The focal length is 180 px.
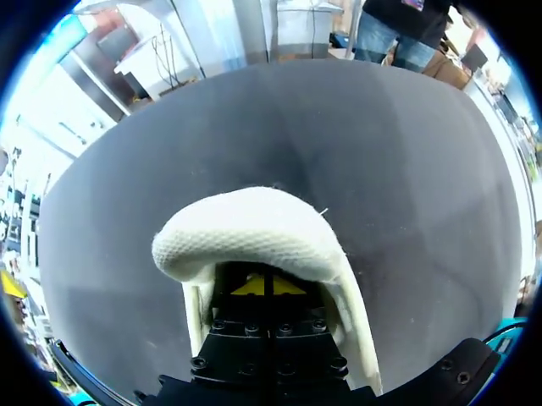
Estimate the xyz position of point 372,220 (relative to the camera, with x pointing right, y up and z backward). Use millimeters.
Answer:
(93, -12, -144)

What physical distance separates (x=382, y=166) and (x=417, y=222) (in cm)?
7.1

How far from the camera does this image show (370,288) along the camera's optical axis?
12.8cm

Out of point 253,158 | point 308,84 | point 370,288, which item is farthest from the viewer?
point 308,84

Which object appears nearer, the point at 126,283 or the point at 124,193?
the point at 126,283

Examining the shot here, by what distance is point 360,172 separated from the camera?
15.7cm

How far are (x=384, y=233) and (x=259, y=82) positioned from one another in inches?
9.34

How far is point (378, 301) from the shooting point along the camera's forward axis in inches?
4.89

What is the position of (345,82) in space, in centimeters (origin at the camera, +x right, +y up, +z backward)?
(10.9, 17.8, -19.3)

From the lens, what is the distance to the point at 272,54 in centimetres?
48.4

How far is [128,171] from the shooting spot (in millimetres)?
185

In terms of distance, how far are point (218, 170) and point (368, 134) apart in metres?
0.169

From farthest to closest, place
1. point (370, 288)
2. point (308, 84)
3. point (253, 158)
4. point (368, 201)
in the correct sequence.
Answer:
point (308, 84)
point (253, 158)
point (368, 201)
point (370, 288)

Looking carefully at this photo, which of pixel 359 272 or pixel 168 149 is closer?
pixel 359 272

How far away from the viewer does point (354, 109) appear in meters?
0.178

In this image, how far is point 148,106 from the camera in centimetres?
21.8

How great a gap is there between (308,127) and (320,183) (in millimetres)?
66

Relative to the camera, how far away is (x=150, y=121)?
0.677 ft

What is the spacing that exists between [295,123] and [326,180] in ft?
0.236

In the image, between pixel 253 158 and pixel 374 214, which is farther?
pixel 253 158

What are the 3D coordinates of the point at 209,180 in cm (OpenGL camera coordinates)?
(-5.9, 2.6, -16.8)

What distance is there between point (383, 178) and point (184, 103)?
0.892ft

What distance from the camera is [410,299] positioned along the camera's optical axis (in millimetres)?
119
